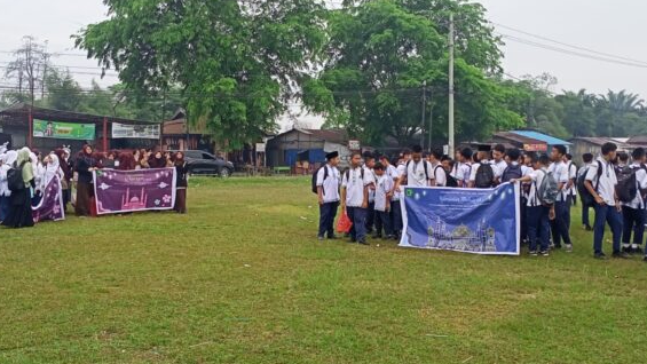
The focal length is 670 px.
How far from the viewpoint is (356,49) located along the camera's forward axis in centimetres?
4327

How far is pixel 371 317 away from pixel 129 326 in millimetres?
2336

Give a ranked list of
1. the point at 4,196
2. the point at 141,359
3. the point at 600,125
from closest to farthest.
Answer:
the point at 141,359 → the point at 4,196 → the point at 600,125

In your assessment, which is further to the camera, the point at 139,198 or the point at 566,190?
the point at 139,198

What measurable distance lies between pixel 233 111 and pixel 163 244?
23.5 metres

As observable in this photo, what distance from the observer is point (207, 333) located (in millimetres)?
6012

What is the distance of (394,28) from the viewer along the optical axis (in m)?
41.0

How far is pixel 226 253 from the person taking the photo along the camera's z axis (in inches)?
415

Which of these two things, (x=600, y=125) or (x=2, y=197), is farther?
(x=600, y=125)

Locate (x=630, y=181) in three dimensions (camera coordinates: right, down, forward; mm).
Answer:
(4768, -10, 10561)

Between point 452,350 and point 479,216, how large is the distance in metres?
5.70

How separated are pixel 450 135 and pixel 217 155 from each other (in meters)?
16.6

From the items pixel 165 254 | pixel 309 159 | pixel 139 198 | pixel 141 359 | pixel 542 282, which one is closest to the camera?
pixel 141 359

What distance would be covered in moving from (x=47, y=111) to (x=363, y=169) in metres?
29.4

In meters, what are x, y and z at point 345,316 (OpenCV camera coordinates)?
(0.22, 1.34, 6.67)

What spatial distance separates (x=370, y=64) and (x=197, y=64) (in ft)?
44.2

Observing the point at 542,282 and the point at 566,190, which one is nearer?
the point at 542,282

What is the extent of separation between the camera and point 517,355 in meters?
5.54

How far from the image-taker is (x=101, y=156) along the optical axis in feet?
58.2

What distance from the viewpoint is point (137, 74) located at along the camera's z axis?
36.5 metres

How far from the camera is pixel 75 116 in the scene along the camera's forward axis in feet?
122

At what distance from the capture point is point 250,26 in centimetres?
3581

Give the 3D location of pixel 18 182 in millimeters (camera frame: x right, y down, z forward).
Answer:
(-6287, 12, 13524)
